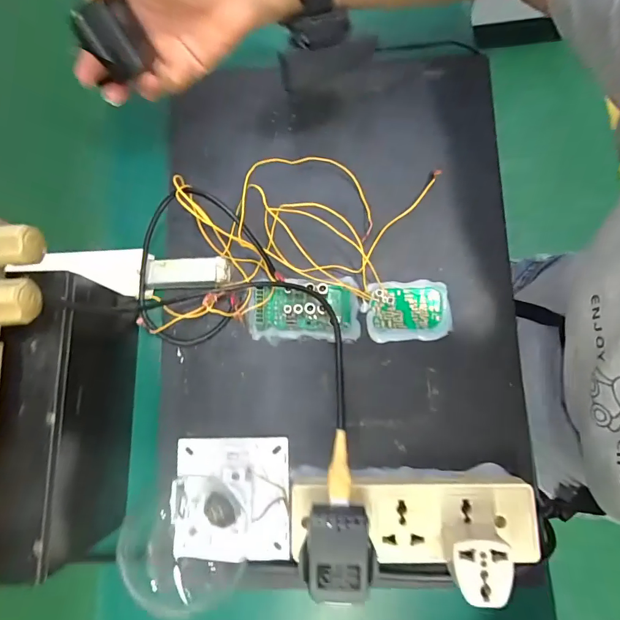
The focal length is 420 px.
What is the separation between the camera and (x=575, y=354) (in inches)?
12.31

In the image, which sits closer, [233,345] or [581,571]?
[233,345]

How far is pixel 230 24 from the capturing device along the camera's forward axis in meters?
0.301

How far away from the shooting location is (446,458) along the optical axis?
33.1cm

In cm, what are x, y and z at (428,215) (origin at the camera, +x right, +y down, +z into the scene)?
(10.5, -8.3, 37.4)

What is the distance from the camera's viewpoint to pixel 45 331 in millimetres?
260

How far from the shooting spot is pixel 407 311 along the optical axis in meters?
0.350

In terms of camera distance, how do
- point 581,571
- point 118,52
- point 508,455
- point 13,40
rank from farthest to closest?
point 581,571, point 13,40, point 508,455, point 118,52

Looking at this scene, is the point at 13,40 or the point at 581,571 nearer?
the point at 13,40

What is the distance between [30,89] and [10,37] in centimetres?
6.7

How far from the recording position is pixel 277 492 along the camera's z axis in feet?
1.070

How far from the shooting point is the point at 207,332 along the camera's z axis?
35.4cm

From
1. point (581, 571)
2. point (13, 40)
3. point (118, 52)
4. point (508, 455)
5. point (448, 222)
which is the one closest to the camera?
point (118, 52)

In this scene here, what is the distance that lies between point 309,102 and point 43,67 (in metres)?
0.416

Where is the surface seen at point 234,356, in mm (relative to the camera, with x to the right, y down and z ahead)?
(-62, 38, 350)

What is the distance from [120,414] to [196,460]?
8.3cm

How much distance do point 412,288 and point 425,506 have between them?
165 mm

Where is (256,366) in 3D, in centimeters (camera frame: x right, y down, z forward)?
(-4.4, 4.6, 34.8)

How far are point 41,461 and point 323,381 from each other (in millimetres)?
195

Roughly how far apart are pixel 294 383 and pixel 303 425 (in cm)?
3.4

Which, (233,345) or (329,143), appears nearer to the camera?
(233,345)

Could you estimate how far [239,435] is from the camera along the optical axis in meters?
0.341

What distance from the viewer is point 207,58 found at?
0.318 meters
